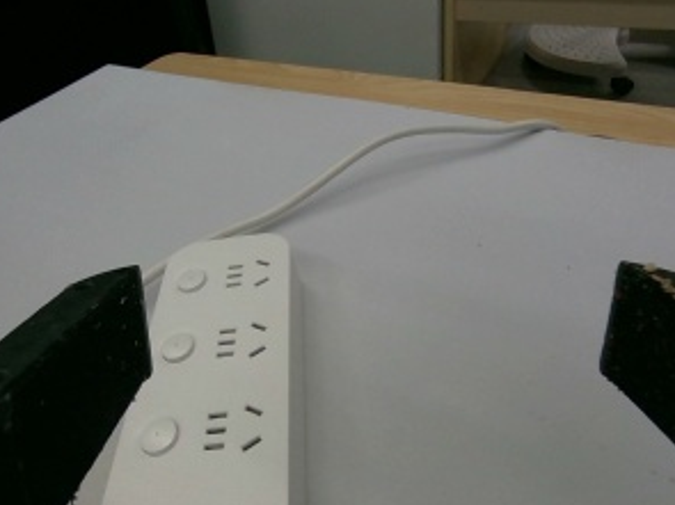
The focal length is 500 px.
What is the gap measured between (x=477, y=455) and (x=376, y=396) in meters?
0.048

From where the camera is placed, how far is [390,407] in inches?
8.57

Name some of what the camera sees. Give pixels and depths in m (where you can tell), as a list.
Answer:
- strip (220, 371): 0.205 m
- cord (346, 161)

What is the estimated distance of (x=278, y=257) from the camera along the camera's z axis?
25.1cm

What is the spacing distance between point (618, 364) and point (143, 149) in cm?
41.0

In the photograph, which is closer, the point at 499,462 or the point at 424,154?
the point at 499,462

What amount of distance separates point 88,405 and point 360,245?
0.760ft

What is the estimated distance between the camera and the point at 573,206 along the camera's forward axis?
301mm

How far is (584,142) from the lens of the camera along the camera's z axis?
1.148ft

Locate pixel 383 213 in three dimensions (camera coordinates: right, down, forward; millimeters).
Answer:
(29, -25, 317)

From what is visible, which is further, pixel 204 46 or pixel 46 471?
pixel 204 46

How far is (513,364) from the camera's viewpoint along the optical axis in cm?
22.6

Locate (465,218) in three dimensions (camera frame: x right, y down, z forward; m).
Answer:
(0.078, -0.021, 0.305)

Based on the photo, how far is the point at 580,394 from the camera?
0.697 feet

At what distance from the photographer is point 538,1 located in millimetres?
1163

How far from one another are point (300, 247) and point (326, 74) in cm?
30.4

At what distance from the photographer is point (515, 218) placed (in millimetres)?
300

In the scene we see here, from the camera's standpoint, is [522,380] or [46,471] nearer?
[46,471]
